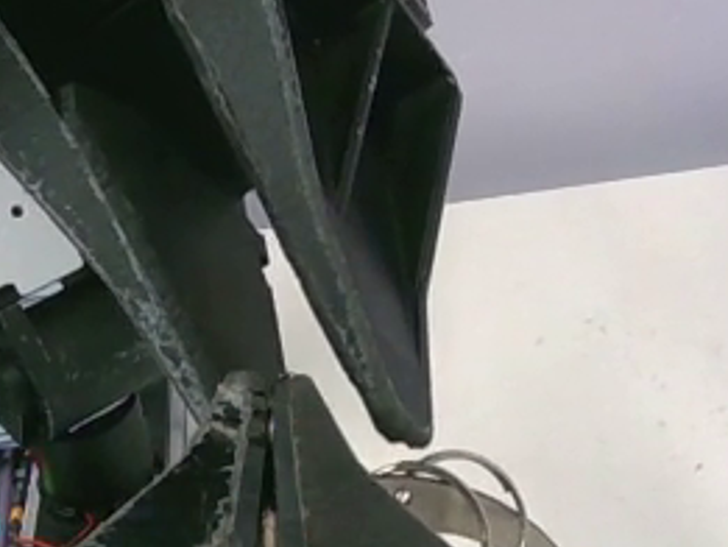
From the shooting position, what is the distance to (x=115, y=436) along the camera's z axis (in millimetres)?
549

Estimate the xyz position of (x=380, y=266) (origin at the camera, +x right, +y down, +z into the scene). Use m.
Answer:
(0.002, -0.001, 0.175)

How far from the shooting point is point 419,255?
18.6cm

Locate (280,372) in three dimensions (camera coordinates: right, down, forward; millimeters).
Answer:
(-15, 17, 186)

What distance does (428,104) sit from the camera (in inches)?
7.96

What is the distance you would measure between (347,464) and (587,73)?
764 millimetres

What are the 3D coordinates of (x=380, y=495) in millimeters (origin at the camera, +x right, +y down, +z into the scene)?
(1, 20, 100)

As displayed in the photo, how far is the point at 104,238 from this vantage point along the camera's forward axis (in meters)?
0.17

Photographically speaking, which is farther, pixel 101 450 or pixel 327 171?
pixel 101 450

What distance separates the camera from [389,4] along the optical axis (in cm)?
19.3

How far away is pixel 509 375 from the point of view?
650 millimetres

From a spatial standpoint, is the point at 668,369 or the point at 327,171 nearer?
the point at 327,171

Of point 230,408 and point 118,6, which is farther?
point 118,6

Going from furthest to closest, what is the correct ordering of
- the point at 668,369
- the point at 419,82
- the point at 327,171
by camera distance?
1. the point at 668,369
2. the point at 419,82
3. the point at 327,171

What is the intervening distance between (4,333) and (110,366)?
0.170ft

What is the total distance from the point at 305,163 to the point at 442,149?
0.148ft

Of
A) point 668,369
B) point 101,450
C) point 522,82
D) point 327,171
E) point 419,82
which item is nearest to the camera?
point 327,171

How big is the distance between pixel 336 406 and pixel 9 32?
0.49m

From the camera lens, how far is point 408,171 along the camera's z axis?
0.20m

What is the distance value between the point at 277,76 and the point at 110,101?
1.41 inches

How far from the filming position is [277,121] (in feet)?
0.52

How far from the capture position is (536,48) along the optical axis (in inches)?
32.17

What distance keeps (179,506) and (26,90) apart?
0.312ft
